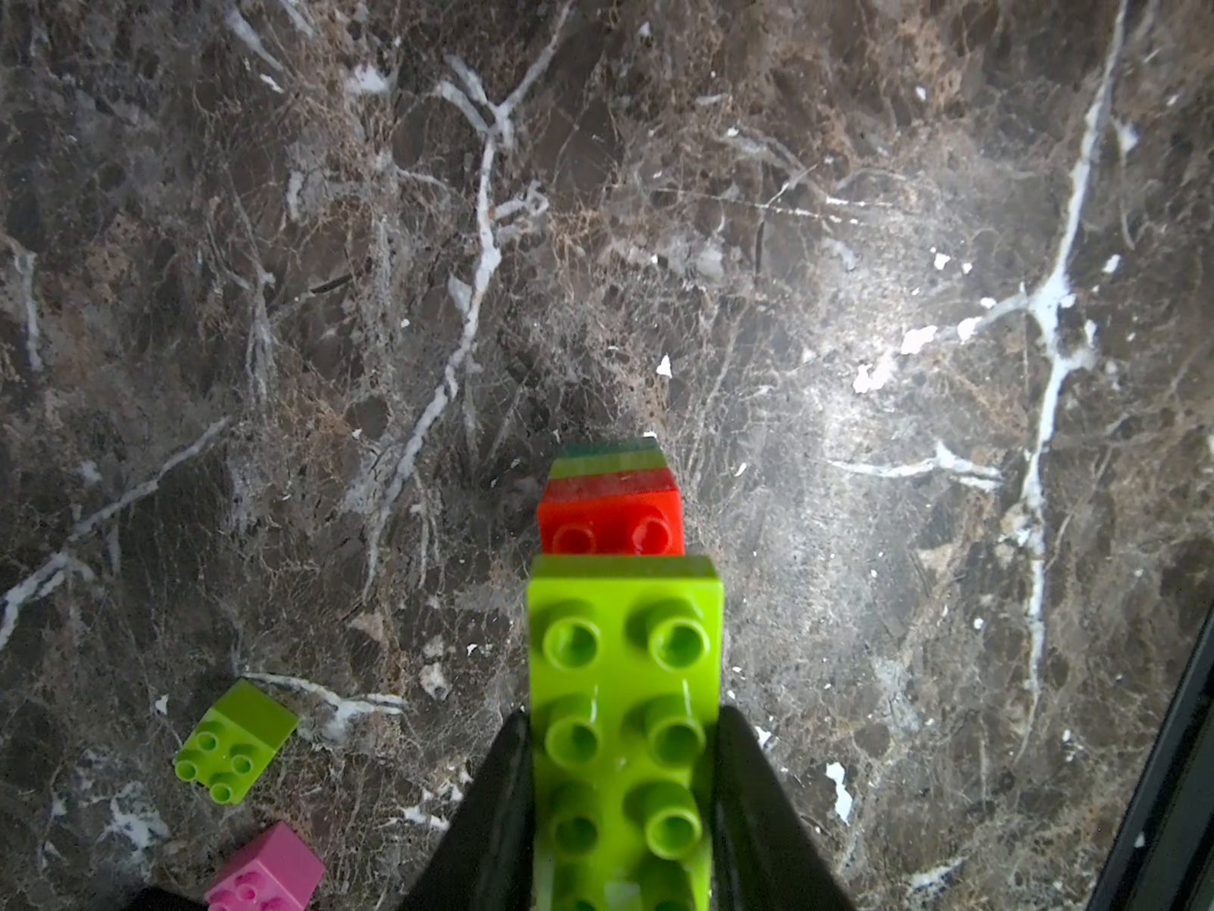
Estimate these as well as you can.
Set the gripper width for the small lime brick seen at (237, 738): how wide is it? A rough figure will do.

Probably around 0.03 metres.

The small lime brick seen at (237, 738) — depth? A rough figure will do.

The small lime brick seen at (237, 738) sits about 0.21 metres away.

